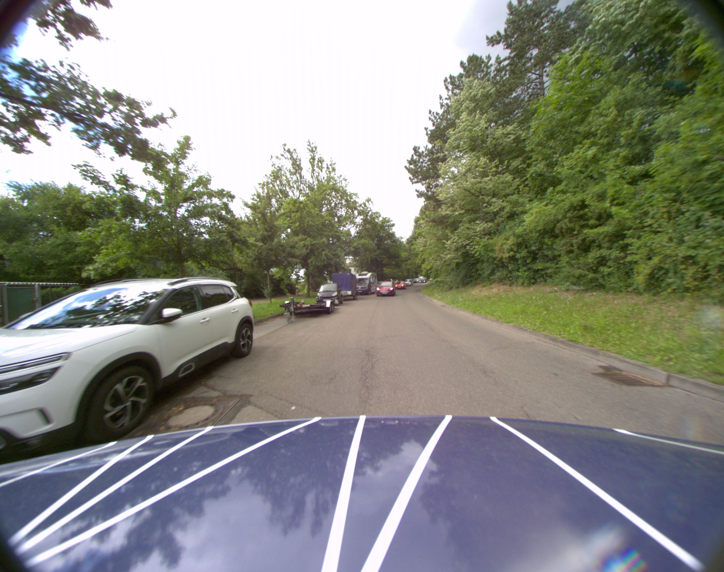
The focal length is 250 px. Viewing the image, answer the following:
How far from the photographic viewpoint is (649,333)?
461 cm

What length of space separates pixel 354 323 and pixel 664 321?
8.18 metres

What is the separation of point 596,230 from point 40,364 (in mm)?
10755

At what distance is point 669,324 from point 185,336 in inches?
321

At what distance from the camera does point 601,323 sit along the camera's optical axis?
564 centimetres

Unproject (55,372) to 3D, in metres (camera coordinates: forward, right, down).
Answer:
(2.18, -2.64, 0.72)

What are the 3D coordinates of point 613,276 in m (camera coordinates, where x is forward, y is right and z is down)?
(7.27, 7.16, -0.36)

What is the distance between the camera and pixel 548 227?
10.1 metres

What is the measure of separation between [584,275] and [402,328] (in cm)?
620

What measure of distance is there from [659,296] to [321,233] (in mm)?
21368

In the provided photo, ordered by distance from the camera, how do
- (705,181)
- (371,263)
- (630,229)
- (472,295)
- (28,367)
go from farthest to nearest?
(371,263) > (472,295) > (630,229) > (705,181) > (28,367)

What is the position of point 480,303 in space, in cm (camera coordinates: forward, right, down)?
(1149, 526, 67)

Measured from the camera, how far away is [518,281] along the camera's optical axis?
1300 cm

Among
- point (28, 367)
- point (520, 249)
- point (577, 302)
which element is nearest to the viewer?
point (28, 367)

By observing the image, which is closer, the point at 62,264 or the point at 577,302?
the point at 577,302

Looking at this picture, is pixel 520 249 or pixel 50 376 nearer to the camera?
pixel 50 376

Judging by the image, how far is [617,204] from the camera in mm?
6485

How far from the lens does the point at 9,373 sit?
205 cm

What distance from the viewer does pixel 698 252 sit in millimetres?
4742

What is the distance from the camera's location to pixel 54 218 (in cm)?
1500

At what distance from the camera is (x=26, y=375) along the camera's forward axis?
6.83 feet

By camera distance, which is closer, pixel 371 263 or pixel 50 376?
pixel 50 376

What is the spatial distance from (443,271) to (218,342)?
23.6 meters
